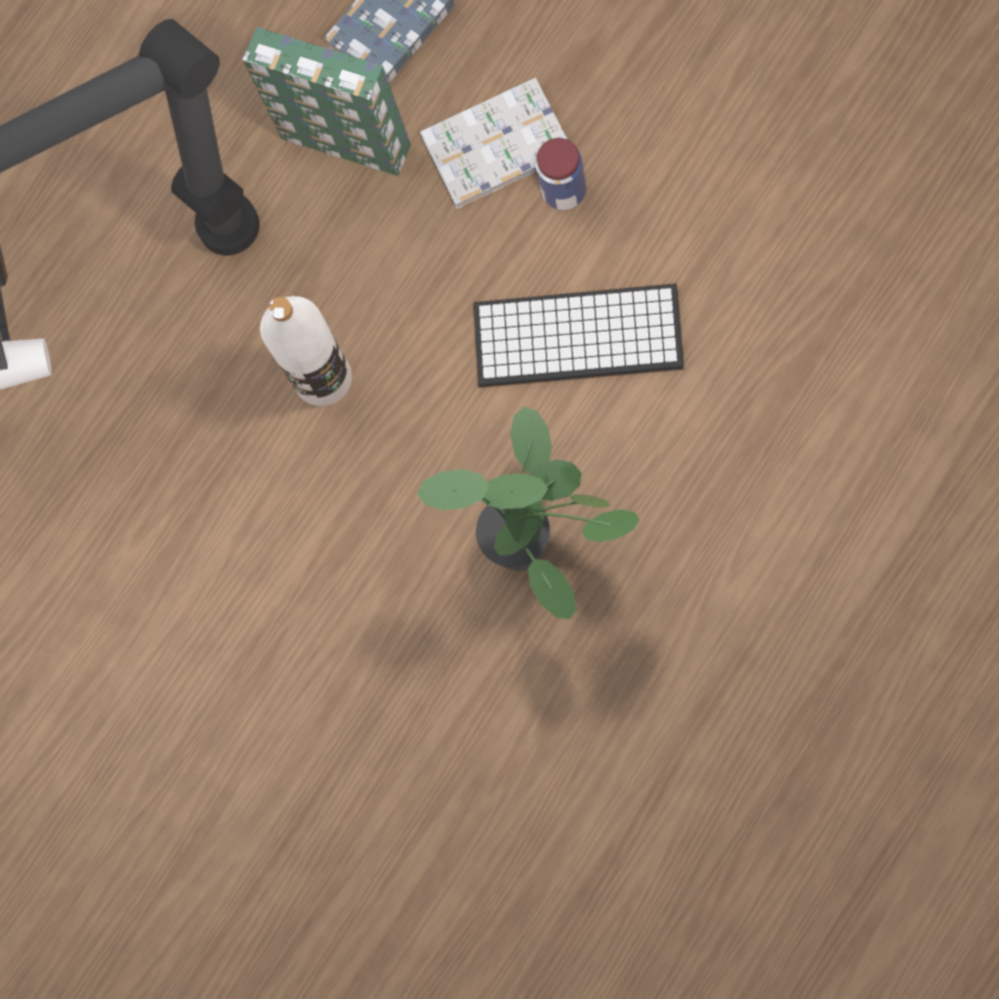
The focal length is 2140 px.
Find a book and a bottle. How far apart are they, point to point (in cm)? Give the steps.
Book: pixel (492, 142), depth ≈ 322.4 cm
Bottle: pixel (306, 350), depth ≈ 294.0 cm
Gap in the image plane ≈ 41.9 cm
Depth gap = 322.4 − 294.0 = 28.4 cm
Straight-line distance = √(gap in the image plane² + depth gap²) = √(41.9² + 28.4²) = 50.6 cm
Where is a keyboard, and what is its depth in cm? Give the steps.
Pixel: (577, 335)
Edges: (475, 344), (679, 326)
Apparent size = √((679 − 475)² + (344 − 326)²) = 205 px
Physical size ≈ 30.0 cm
Depth = focal length × physical size ÷ apparent size = 2140 × 30.0 ÷ 205 = 313.2 cm
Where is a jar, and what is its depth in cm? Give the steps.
Pixel: (560, 173)
Edges: (539, 178), (583, 169)
Apparent size = √((583 − 539)² + (178 − 169)²) = 45 px
Physical size ≈ 6.5 cm
Depth = focal length × physical size ÷ apparent size = 2140 × 6.5 ÷ 45 = 309.1 cm
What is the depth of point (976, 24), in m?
3.209
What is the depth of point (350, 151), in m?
3.217
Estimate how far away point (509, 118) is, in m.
3.230
